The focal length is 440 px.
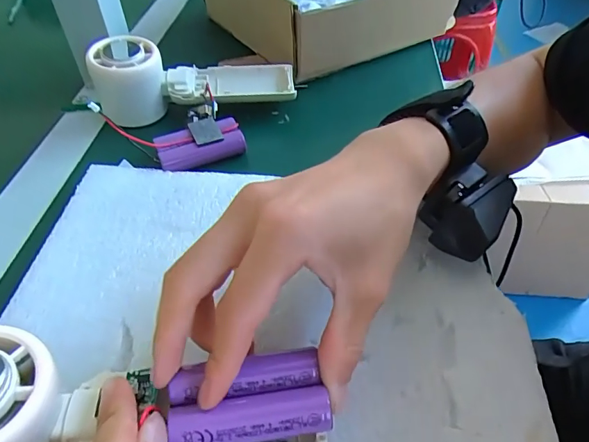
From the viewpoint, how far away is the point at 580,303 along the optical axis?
1118 millimetres

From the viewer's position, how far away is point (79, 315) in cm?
23.8

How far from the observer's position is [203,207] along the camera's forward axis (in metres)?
0.291

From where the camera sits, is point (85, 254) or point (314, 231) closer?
point (314, 231)

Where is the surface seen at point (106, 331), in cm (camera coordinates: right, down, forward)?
(-10.1, 5.9, 23.5)

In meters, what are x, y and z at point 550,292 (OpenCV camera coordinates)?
(0.646, 0.180, 1.103)

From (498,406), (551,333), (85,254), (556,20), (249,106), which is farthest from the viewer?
(556,20)

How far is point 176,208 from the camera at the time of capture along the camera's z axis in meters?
0.292

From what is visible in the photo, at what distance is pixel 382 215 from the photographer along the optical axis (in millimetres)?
188

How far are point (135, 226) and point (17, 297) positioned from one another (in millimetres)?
76

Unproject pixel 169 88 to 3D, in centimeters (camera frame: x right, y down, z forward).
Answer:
(-10.3, -10.9, 36.1)

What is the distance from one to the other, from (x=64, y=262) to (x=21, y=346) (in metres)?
0.097

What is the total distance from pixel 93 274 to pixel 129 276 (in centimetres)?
2.1

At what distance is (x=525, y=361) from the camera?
21.8 centimetres

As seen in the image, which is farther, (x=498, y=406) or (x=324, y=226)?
(x=498, y=406)

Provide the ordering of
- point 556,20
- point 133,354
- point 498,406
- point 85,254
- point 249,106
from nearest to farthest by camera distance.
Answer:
point 498,406
point 133,354
point 85,254
point 249,106
point 556,20

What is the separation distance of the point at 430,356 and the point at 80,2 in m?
0.375

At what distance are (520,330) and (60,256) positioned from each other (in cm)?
26.6

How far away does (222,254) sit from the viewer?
6.94 inches

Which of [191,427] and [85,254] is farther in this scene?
[85,254]

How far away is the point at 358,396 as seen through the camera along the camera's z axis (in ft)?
0.688

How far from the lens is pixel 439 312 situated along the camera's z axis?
0.784 ft

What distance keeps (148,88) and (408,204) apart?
0.253 meters
